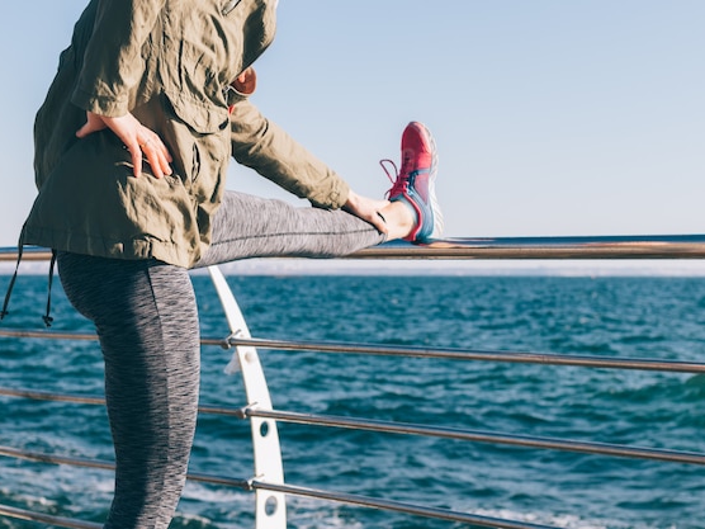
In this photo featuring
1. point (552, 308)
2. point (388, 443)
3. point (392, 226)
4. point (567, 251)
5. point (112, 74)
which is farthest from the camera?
point (552, 308)

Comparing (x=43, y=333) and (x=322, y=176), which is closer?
(x=322, y=176)

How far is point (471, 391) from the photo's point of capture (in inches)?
781

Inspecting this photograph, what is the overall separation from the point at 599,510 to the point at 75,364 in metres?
16.3

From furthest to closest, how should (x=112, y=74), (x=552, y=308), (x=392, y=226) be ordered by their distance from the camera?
(x=552, y=308) > (x=392, y=226) > (x=112, y=74)

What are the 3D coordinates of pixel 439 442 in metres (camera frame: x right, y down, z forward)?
(1.35, 2.77, 13.45)

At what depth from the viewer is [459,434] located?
170cm

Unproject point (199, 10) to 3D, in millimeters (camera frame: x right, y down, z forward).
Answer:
(-232, -386, 1306)

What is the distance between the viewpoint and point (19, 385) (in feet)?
62.3

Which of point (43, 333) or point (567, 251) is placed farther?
point (43, 333)

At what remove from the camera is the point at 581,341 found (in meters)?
31.3

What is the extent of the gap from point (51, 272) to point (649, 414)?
58.4 ft

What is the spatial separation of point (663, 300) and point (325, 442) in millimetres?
53628

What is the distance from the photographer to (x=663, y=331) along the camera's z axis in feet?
120

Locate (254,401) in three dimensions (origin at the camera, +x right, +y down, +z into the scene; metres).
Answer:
(-0.23, 0.32, 1.98)

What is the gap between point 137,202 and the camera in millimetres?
1250

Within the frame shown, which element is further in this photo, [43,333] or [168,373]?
[43,333]

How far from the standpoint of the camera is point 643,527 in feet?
32.1

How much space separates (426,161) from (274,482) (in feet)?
2.85

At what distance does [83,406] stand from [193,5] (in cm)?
1572

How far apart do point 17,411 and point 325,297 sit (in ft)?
163

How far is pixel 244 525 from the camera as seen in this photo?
27.0ft

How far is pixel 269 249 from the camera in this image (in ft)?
5.33
